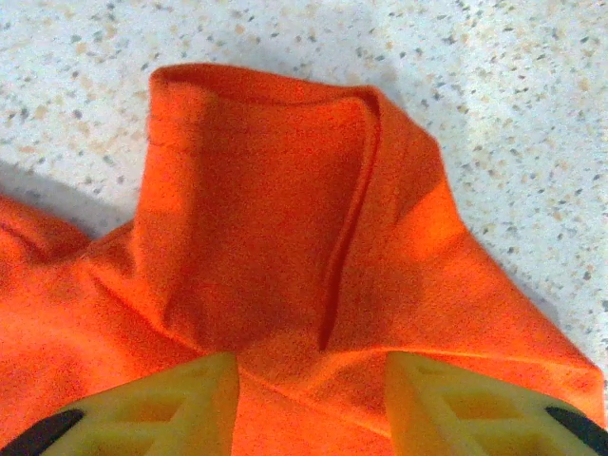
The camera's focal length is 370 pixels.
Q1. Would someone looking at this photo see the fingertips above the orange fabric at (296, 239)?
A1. no

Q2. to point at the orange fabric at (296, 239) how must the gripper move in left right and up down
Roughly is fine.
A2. 0 centimetres to the left, 2 centimetres up

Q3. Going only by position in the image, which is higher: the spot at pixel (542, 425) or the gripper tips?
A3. the gripper tips

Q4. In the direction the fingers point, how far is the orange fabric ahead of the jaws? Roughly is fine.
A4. 3 centimetres

